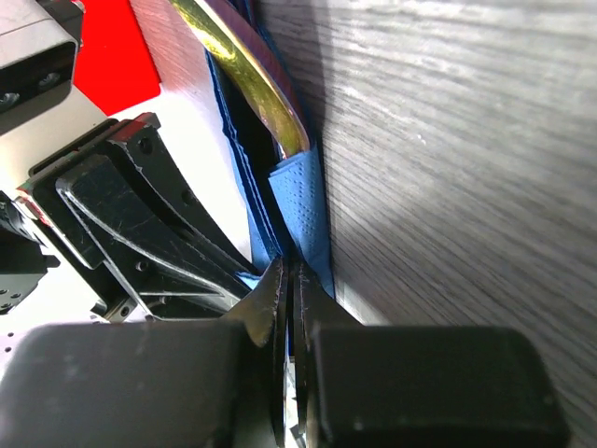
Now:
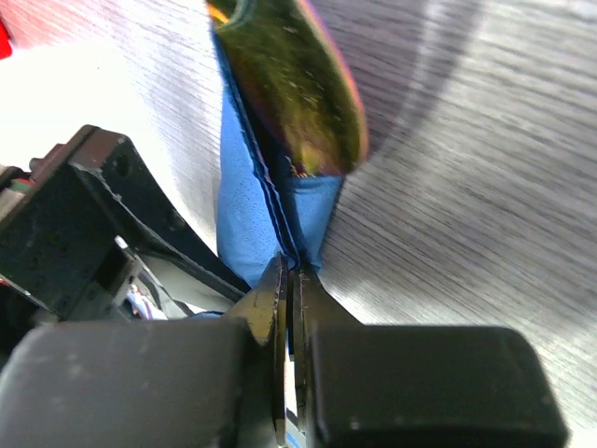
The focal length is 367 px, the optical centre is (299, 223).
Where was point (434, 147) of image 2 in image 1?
[381, 116]
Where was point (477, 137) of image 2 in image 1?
[410, 94]
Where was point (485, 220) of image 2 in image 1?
[442, 203]
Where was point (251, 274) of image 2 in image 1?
hidden
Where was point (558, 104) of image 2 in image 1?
[465, 29]
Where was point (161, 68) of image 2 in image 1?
hidden
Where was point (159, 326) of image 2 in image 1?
on the gripper
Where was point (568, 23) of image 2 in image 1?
out of view
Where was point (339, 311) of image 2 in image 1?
on the gripper
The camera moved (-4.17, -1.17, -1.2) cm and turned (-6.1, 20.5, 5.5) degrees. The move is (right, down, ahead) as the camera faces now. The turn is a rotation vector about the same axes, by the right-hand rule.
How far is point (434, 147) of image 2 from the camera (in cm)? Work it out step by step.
Same point in image 1: (381, 116)
Lens distortion: small
Corrected for the turn = (381, 116) rotated by (6.1, -20.5, -5.5) degrees = (236, 72)
Parallax in x = 236 - 434 = -198 px
Pixels from centre = 236 - 299 = -63 px
Depth = (focal length * move right - pixels from centre * move ahead) / parallax = (367 * (-4.17) - (-63) * (-1.2)) / (-198) = (-1530.39 - 75.6) / (-198) = -1605.99 / (-198) = 8.1 cm
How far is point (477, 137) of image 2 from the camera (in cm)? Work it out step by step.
Same point in image 1: (410, 94)
Lens distortion: small
Corrected for the turn = (410, 94) rotated by (6.1, -20.5, -5.5) degrees = (263, 50)
Parallax in x = 263 - 477 = -214 px
Pixels from centre = 263 - 299 = -36 px
Depth = (focal length * move right - pixels from centre * move ahead) / parallax = (367 * (-4.17) - (-36) * (-1.2)) / (-214) = (-1530.39 - 43.2) / (-214) = -1573.59 / (-214) = 7.4 cm
